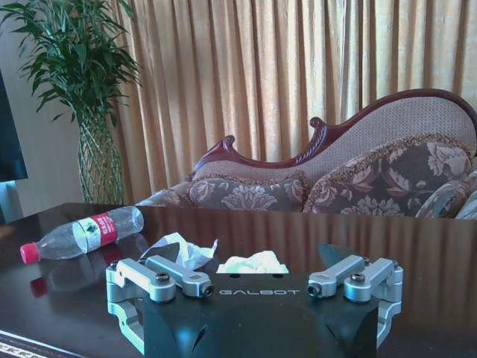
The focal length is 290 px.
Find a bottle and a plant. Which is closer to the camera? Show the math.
Bottle: pixel (73, 239), depth ≈ 51.0 cm
Plant: pixel (77, 57), depth ≈ 192.7 cm
Compare the depths: 51.0 < 192.7
Closer: bottle
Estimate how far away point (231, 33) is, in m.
2.296
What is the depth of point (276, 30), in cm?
217.4
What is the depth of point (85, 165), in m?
2.114
